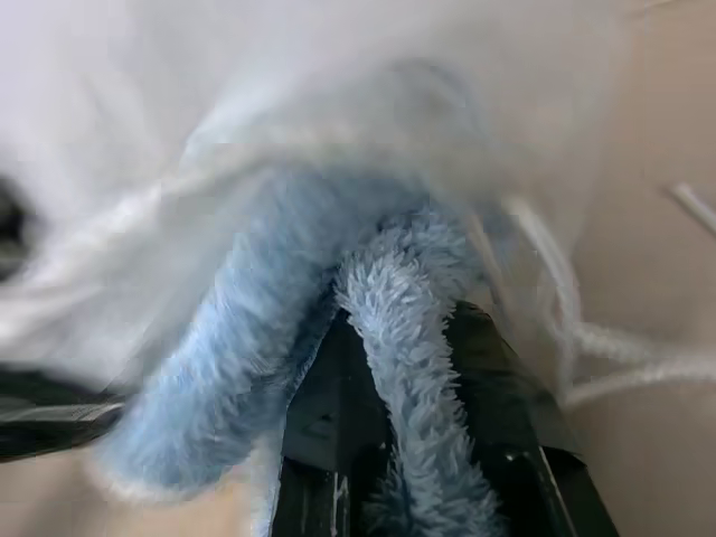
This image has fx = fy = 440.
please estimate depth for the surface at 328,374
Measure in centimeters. Maybe 6 centimeters.
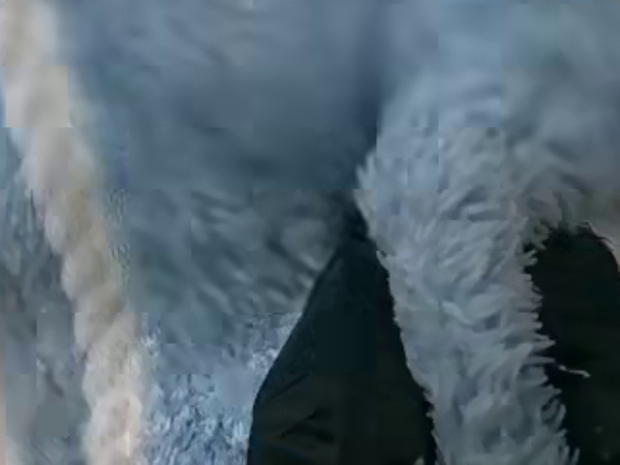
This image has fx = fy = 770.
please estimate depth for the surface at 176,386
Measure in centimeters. Maybe 9 centimeters.
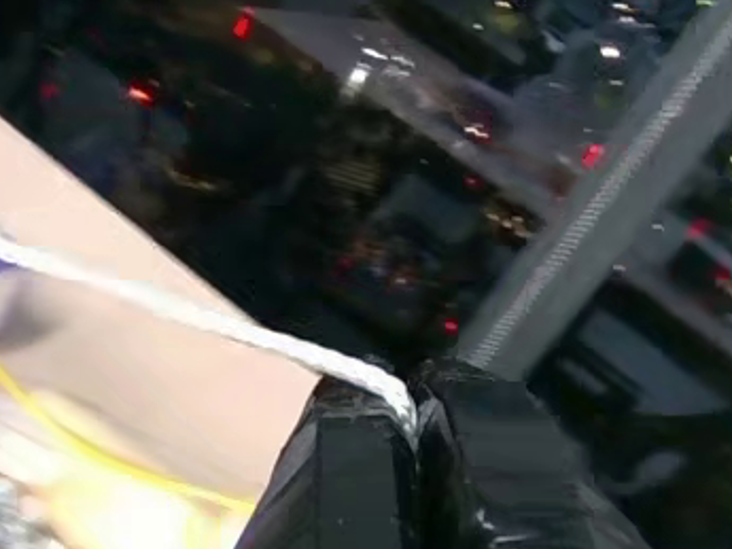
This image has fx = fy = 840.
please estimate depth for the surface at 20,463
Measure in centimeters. Maybe 36 centimeters.
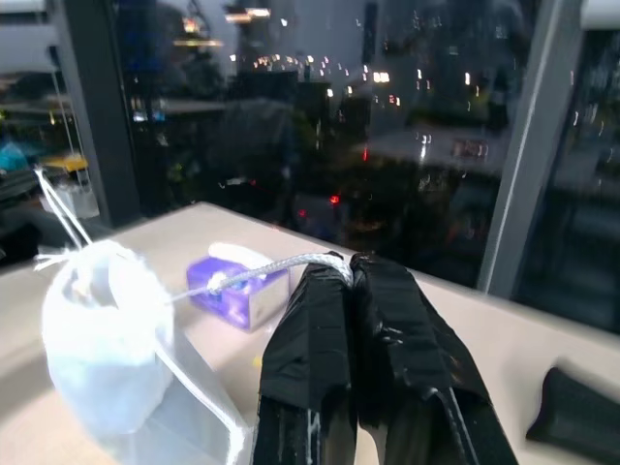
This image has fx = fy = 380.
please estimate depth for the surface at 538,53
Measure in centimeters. Maybe 74 centimeters.
